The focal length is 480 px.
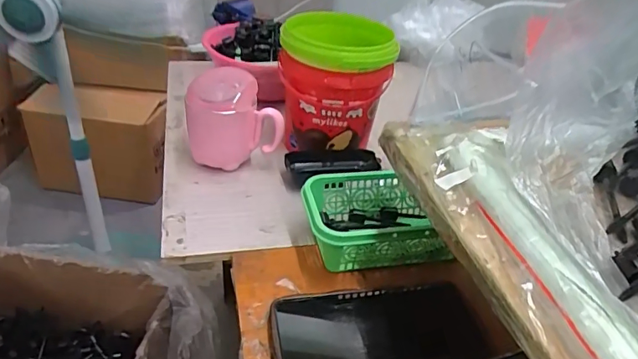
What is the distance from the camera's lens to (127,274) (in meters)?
0.770

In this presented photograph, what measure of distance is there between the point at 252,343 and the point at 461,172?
0.202 meters

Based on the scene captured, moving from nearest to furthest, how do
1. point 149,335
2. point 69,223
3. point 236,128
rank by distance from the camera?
point 236,128 < point 149,335 < point 69,223

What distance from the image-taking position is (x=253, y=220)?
1.618 feet

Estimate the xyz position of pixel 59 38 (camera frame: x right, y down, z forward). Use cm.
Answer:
(-52.3, -28.4, 96.3)

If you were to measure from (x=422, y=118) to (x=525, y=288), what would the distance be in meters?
0.253

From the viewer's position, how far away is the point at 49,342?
791 mm

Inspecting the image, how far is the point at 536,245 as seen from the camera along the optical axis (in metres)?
0.262

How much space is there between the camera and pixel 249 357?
35.8cm

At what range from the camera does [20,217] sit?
151.6cm

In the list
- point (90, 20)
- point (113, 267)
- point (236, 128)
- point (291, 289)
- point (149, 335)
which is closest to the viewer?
point (291, 289)

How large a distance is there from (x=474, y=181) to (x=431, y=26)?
2.145 ft

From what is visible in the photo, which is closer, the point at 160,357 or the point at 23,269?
the point at 160,357

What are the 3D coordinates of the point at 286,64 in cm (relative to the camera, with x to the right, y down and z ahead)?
(-3.7, -13.1, 54.6)

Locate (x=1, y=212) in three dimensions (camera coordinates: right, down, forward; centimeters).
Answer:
(-63.5, 6.6, 95.5)

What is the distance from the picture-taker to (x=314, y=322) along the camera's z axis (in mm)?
379

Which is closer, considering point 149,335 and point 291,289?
point 291,289

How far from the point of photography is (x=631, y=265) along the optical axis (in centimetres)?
25.1

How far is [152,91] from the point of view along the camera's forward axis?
5.029 ft

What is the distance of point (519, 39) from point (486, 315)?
38.4 centimetres

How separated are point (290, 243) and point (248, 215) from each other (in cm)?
6.1

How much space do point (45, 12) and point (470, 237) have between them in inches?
34.40

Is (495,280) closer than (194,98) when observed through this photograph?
Yes
